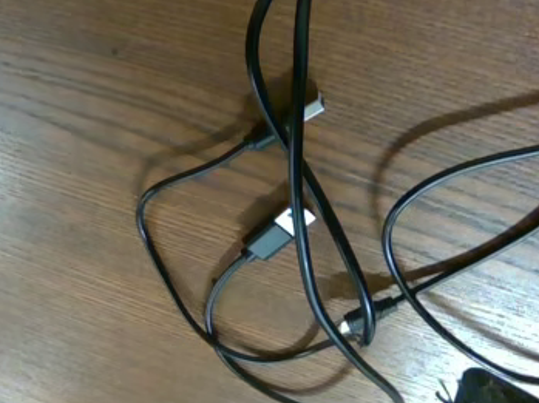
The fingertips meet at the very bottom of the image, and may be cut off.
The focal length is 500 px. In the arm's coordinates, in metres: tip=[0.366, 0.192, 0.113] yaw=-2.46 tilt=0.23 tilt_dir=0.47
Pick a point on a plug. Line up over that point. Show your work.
Plug: pixel (272, 237)
Going straight down, the gripper lands at: (283, 184)
Gap right in the image ~ -0.003 m
Gap up in the image ~ -0.022 m
Image right, in the arm's axes = (cos(yaw), sin(yaw)) = (cos(-2.46), sin(-2.46)) = (-0.777, -0.630)
Image up, in the arm's axes = (-sin(yaw), cos(yaw)) = (0.630, -0.777)
Move = gap right * image right + gap up * image up = -0.003 * (-0.777, -0.630) + (-0.022) * (0.630, -0.777) = (-0.012, 0.019) m
New position = tip + move = (0.366, 0.192) + (-0.012, 0.019) = (0.354, 0.211) m
Distance to move = sqrt((-0.012)**2 + 0.019**2) = 0.022 m
Already lined up (within 0.02 m)? 0.022 >= 0.02, so no
